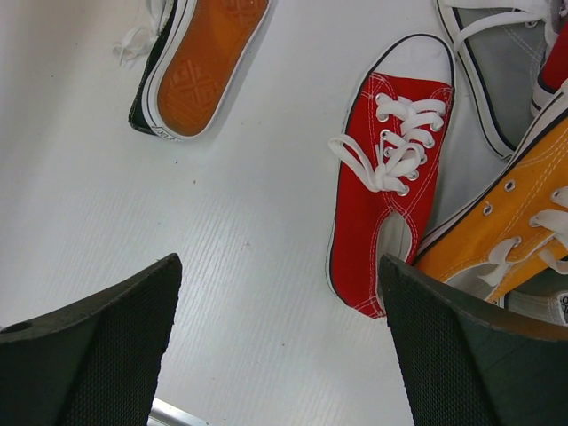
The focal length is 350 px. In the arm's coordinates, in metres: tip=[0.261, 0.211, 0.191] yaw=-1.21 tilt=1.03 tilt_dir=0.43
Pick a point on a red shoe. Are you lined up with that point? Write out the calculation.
Red shoe: pixel (386, 186)
Where the gripper would land if lowered straight down: (301, 266)
Error right in the picture ≈ 0.072 m
Error up in the picture ≈ 0.061 m
Picture right, in the arm's axes = (cos(yaw), sin(yaw)) = (cos(-1.21), sin(-1.21)) = (0.353, -0.936)
Picture up, in the arm's axes = (-sin(yaw), cos(yaw)) = (0.936, 0.353)
Move = error right · picture right + error up · picture up = 0.072 · (0.353, -0.936) + 0.061 · (0.936, 0.353) = (0.083, -0.046) m
New position = tip + move = (0.261, 0.211) + (0.083, -0.046) = (0.344, 0.165) m
Distance to move = √(0.083² + (-0.046)²) = 0.095 m
Lined up (within 0.02 m)? 0.095 ≥ 0.02, so no
